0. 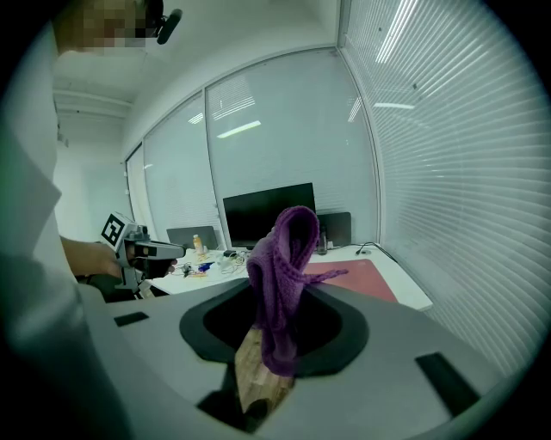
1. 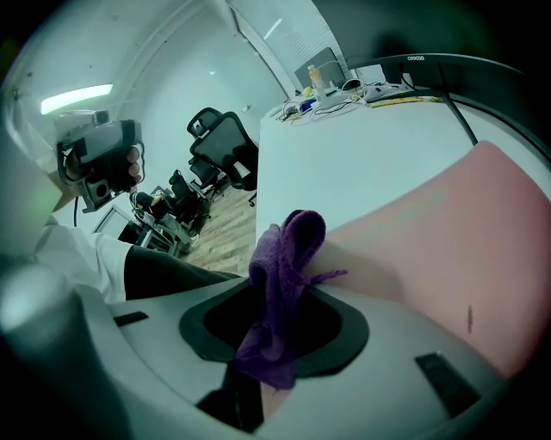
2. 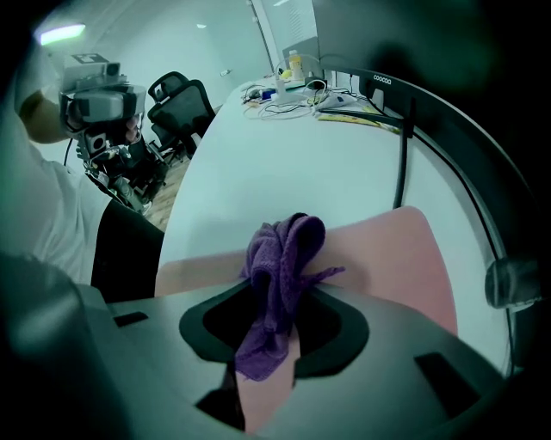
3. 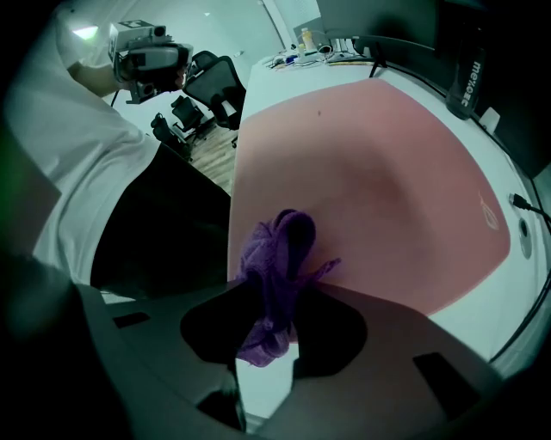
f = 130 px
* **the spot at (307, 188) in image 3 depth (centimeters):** 15.4
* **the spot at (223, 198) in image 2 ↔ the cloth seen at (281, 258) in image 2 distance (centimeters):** 15.9
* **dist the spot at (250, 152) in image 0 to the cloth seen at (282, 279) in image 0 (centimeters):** 100.6
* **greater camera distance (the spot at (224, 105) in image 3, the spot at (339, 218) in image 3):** spot at (224, 105) in image 3
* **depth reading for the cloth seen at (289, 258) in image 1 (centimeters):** 9.2
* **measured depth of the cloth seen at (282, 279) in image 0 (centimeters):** 7.5
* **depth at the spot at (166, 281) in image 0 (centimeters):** 67.0
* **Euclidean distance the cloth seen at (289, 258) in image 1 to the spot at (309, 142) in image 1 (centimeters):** 29.8
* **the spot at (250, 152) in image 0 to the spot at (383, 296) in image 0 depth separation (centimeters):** 53.2
